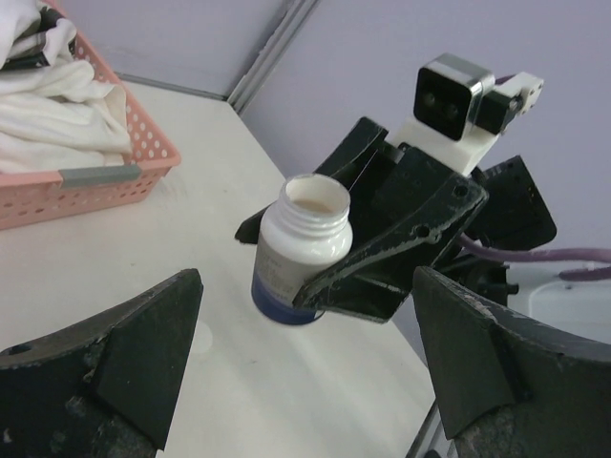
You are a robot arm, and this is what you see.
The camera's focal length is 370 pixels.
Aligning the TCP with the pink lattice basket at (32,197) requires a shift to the left.
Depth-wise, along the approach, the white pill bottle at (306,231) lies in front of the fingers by 1.3 inches.
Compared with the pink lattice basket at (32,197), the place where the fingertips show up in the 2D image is lower.
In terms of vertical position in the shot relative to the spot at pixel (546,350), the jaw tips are further up.
